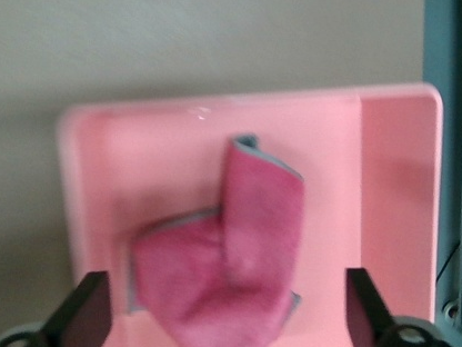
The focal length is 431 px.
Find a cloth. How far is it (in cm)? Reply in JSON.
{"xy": [258, 226], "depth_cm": 35.5}
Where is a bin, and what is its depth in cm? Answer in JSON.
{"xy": [400, 188], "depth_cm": 35.0}
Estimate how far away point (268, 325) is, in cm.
33.2
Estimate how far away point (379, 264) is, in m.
0.389
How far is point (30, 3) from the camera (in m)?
0.318
